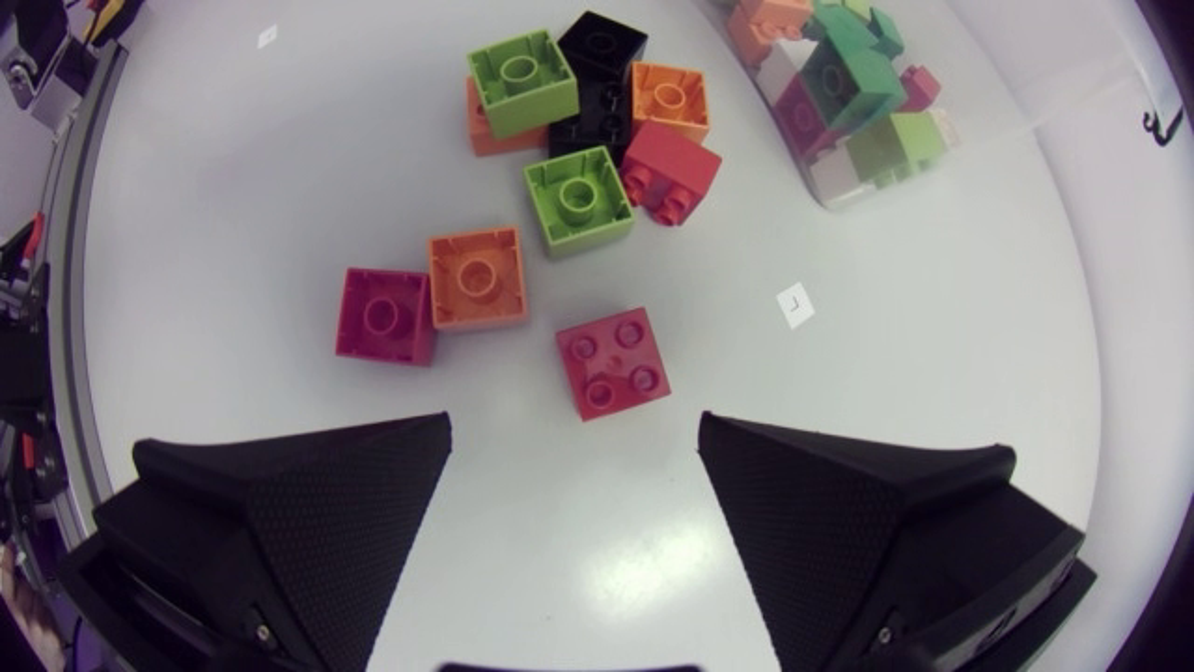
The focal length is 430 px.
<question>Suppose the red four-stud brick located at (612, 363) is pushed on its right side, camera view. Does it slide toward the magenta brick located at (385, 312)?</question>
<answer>Yes</answer>
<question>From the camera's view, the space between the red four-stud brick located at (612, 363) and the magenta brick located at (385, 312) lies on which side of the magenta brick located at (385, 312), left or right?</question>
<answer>Right</answer>
